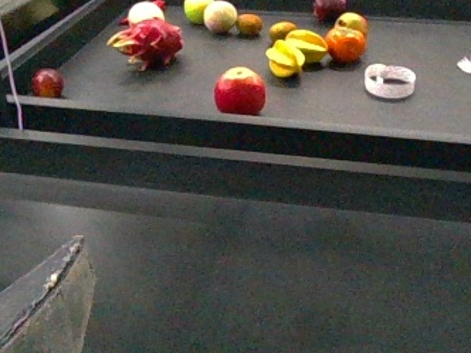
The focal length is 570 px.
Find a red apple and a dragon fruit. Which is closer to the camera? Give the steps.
Red apple: pixel (239, 87), depth ≈ 101.1 cm
Dragon fruit: pixel (149, 41), depth ≈ 117.2 cm
Depths: 101.1 < 117.2
Closer: red apple
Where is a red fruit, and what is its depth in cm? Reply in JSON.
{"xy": [329, 6], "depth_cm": 140.5}
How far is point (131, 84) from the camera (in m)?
1.17
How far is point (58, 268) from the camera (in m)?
0.09
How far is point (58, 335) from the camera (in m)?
0.09
